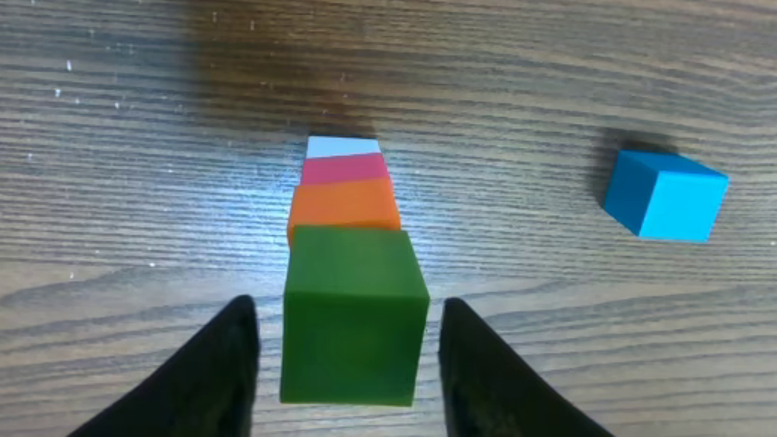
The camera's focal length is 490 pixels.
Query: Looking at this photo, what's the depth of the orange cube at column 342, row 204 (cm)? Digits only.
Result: 11.8
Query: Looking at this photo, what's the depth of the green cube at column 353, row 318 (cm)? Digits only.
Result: 8.3
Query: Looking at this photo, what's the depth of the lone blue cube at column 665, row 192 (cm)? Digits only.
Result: 16.8
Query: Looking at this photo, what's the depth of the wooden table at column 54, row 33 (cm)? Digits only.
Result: 16.5
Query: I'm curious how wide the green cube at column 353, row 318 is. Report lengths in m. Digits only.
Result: 0.024
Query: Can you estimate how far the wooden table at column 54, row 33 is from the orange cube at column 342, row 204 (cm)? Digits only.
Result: 12.3
